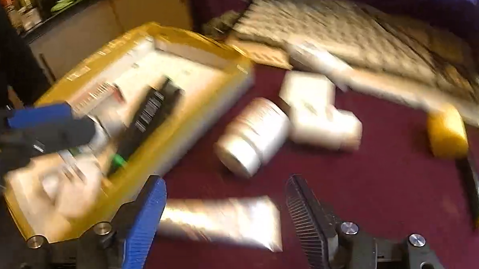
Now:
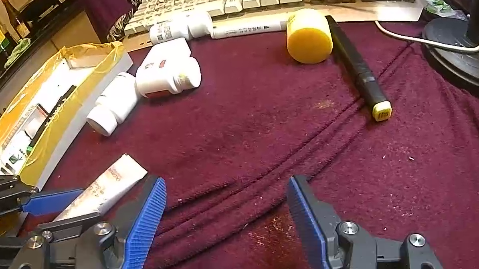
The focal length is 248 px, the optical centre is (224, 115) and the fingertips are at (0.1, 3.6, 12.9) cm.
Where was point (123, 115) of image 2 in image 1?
[266, 157]
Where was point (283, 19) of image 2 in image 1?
[420, 99]
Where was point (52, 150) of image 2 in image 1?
[153, 167]
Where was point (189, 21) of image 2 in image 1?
[333, 61]
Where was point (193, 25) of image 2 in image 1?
[340, 69]
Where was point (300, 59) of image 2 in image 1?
[436, 153]
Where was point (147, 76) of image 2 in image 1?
[311, 124]
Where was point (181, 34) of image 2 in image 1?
[326, 72]
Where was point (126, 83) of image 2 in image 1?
[278, 120]
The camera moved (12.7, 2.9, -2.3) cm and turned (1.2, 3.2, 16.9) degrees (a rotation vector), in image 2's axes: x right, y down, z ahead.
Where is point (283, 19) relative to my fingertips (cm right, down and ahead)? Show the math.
In image 1: (420, 99)
Lens distortion: too large to triangulate
Estimated depth ≈ 25.2 cm
Right of the camera ≈ 6.4 cm
Down from the camera ≈ -10.5 cm
Offset = (right, down, depth) - fingertips = (6.4, -10.5, 25.2) - (0.1, 3.6, 12.9) = (6.3, -14.1, 12.3) cm
Would the fingertips close on that exact spot? no
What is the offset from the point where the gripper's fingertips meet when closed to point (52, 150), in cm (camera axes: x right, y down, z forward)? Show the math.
In image 1: (153, 167)
Lens distortion: too large to triangulate
Estimated depth ≈ 21.4 cm
Right of the camera ≈ -18.3 cm
Down from the camera ≈ 3.7 cm
Offset = (right, down, depth) - fingertips = (-18.3, 3.7, 21.4) - (0.1, 3.6, 12.9) = (-18.4, 0.1, 8.5) cm
Would the fingertips close on that exact spot? no
